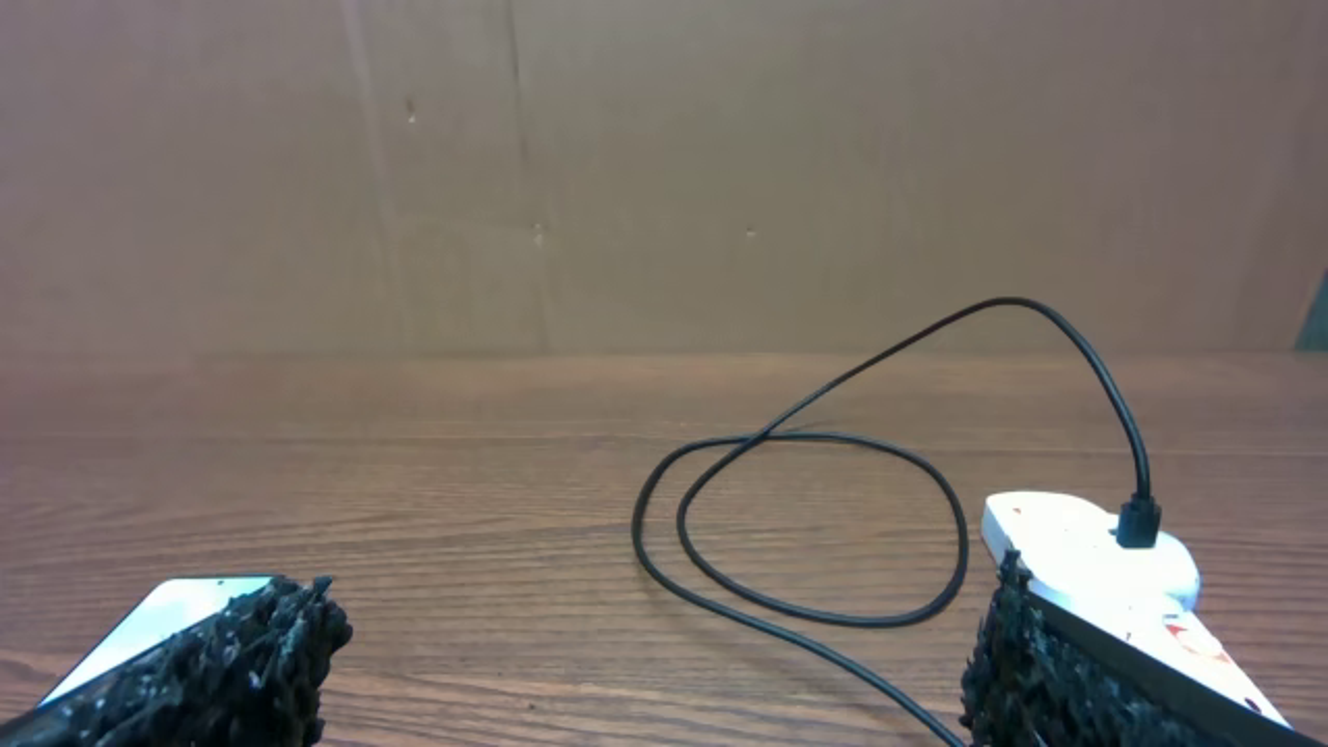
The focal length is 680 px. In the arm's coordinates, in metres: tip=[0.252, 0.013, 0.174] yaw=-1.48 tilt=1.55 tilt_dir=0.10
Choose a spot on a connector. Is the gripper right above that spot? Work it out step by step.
Connector: at (1142, 511)
Where the gripper would land: below the picture
Error right in the picture ~ 0.196 m
Error up in the picture ~ 0.158 m
Picture right, in the arm's axes = (cos(yaw), sin(yaw)) = (cos(-1.48), sin(-1.48)) = (0.091, -0.996)
Picture up, in the arm's axes = (-sin(yaw), cos(yaw)) = (0.996, 0.091)
Move = error right * picture right + error up * picture up = 0.196 * (0.091, -0.996) + 0.158 * (0.996, 0.091) = (0.175, -0.181) m
Goal = tip + move = (0.252, 0.013) + (0.175, -0.181) = (0.427, -0.168) m
Length of the move = sqrt(0.175**2 + (-0.181)**2) = 0.252 m
Lined up (within 0.02 m)? 0.252 >= 0.02, so no
